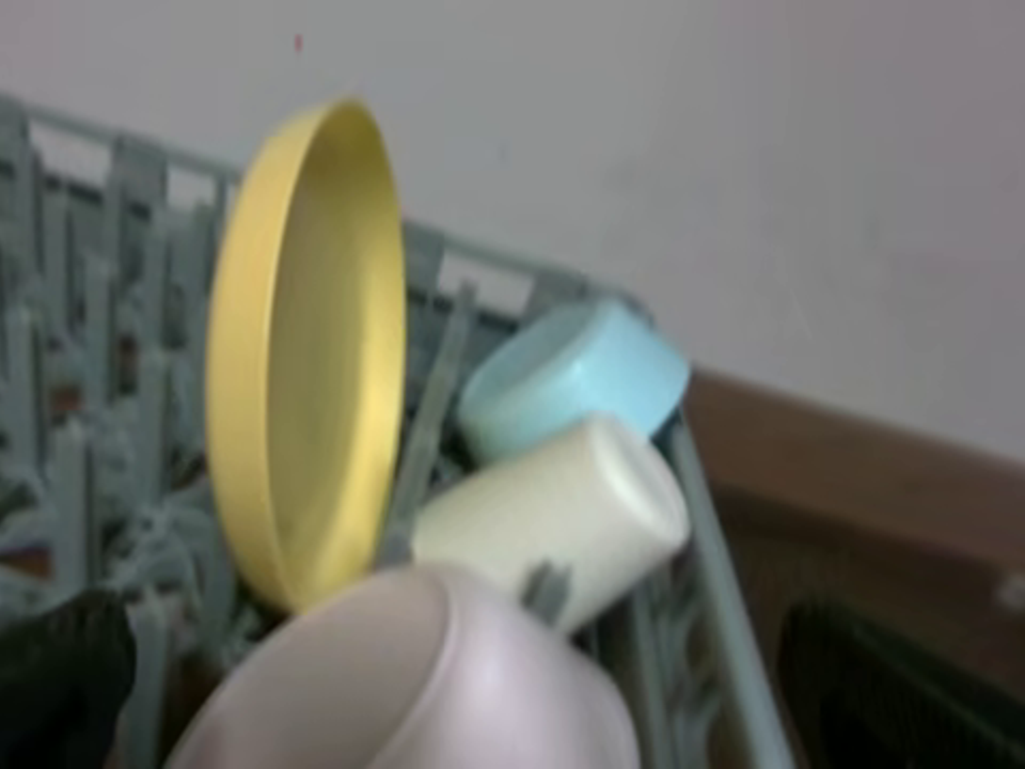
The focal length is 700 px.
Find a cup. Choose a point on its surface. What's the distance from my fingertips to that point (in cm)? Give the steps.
Where the fingertips would meet: at (440, 631), depth ≈ 9.5 cm
Cup: at (575, 505), depth ≈ 23.2 cm
Forward = object depth - fingertip depth = 23.2 - 9.5 = 13.7 cm
Right of the fingertips ≈ 4.4 cm
Down from the fingertips ≈ 0.6 cm
Straight-line distance = √(forward² + right² + down²) = √(13.7² + 4.4² + 0.6²) = 14.4 cm
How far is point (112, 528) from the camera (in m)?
0.292
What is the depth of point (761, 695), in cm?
19.1
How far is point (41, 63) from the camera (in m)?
0.573
